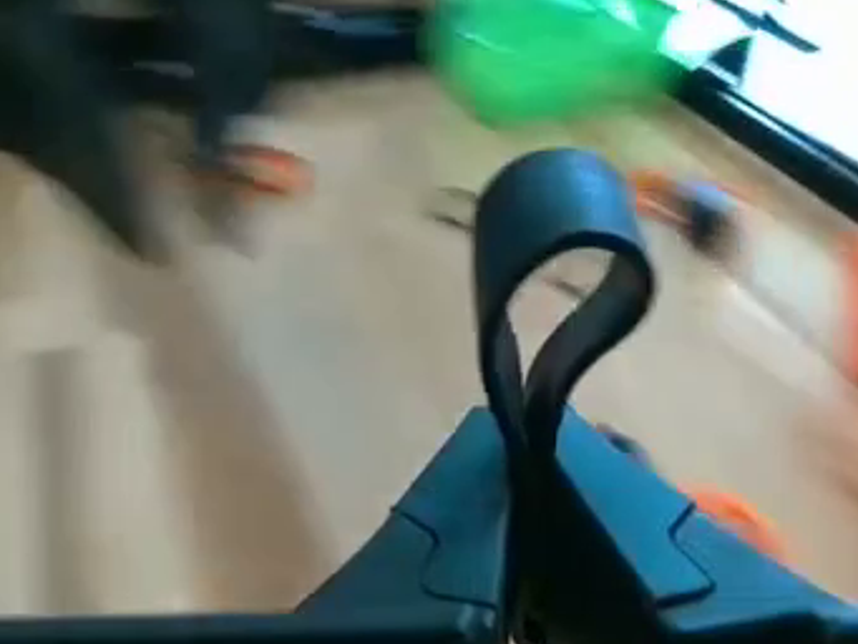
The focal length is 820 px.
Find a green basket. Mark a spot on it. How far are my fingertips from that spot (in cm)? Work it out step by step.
Where the fingertips would meet: pixel (531, 440), depth ~ 10.9 cm
Green basket: pixel (512, 28), depth ~ 58.5 cm
Ahead = object depth - fingertip depth = 58.5 - 10.9 = 47.6 cm
Right of the fingertips ~ 3.2 cm
Down from the fingertips ~ -21.5 cm
Total distance = sqrt(ahead**2 + right**2 + down**2) = sqrt(47.6**2 + 3.2**2 + (-21.5)**2) = 52.3 cm
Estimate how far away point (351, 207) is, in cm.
43.3
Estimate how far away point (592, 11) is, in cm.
59.6
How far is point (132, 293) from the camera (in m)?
0.37
